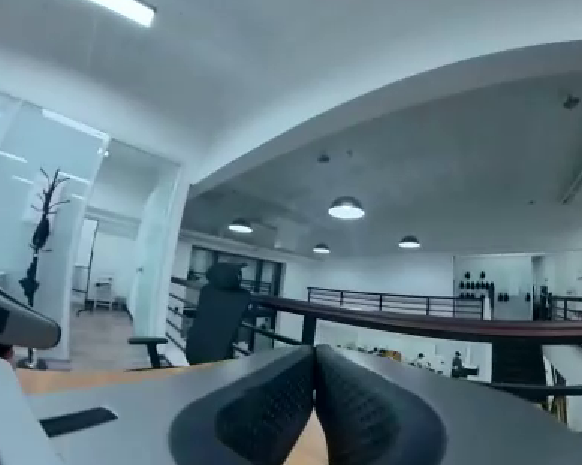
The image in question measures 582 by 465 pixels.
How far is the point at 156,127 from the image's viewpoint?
272.4 centimetres

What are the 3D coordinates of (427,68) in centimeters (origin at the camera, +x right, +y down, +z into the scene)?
(71.4, -90.3, 94.4)

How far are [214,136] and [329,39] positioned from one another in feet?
6.416

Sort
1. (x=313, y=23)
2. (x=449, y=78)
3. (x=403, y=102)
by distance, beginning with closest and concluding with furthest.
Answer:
(x=449, y=78) < (x=403, y=102) < (x=313, y=23)

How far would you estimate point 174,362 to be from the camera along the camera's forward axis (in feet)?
8.074

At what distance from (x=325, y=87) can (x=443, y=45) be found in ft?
2.825

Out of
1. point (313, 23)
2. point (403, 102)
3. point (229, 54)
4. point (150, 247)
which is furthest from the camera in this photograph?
point (150, 247)

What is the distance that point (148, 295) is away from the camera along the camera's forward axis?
2763mm

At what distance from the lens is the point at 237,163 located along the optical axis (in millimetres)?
2286

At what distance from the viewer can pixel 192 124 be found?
303.1cm

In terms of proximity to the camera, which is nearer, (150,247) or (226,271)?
(226,271)

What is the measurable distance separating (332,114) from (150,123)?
2.582 meters

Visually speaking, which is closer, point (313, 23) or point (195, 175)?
point (313, 23)

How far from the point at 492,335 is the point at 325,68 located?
204.6 cm

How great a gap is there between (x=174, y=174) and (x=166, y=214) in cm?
63.6

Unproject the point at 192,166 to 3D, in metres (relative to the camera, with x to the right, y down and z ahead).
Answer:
(-1.382, -0.910, 3.020)

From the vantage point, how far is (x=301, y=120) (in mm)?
1598

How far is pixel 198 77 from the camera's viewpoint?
295.8cm

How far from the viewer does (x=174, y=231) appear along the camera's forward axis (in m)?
2.796

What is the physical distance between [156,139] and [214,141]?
2.582 feet

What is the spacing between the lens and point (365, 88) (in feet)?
4.010

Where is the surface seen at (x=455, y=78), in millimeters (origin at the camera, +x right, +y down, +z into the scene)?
(881, -860, 919)

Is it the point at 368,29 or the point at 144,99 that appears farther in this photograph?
the point at 144,99
